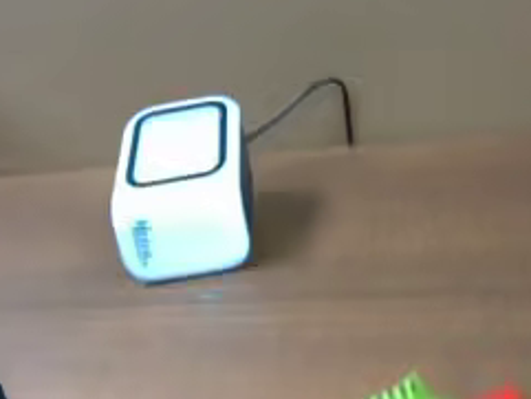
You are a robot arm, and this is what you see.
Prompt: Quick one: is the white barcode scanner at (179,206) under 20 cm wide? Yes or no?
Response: Yes.

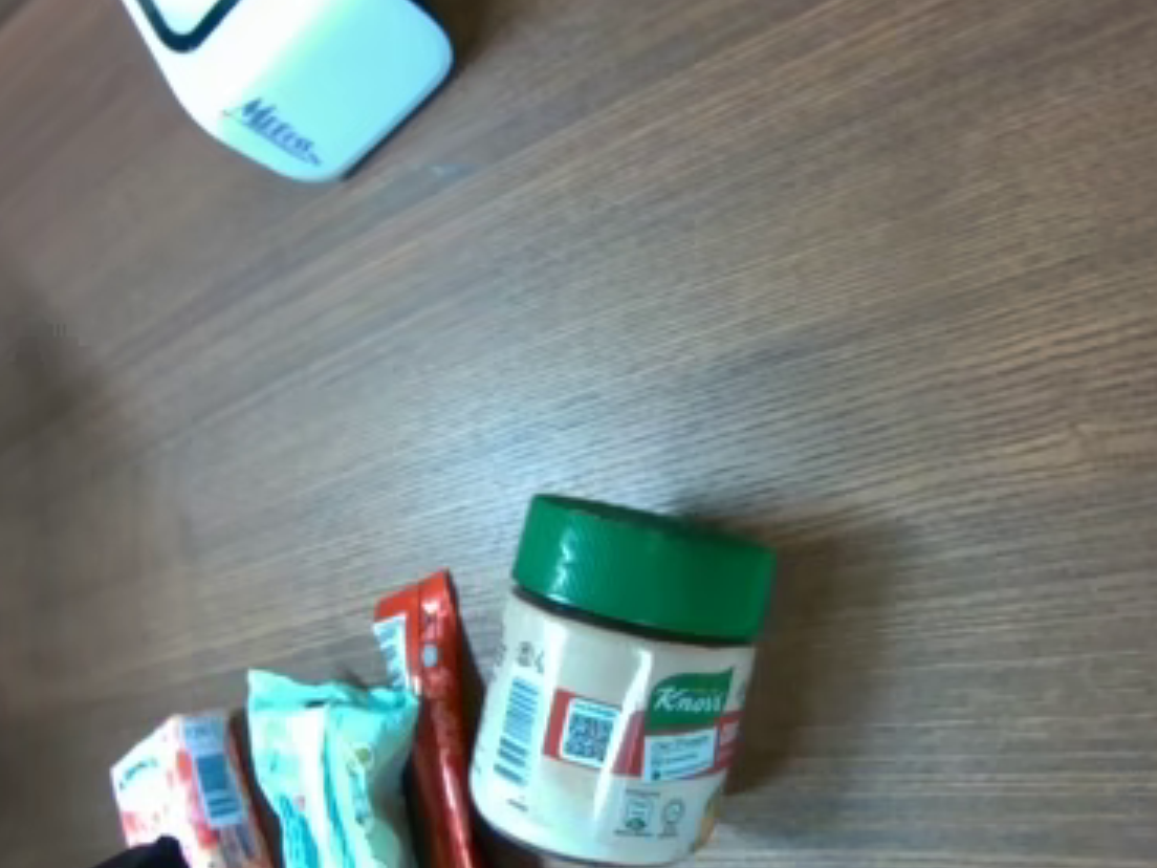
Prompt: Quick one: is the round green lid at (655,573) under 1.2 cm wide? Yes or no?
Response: No.

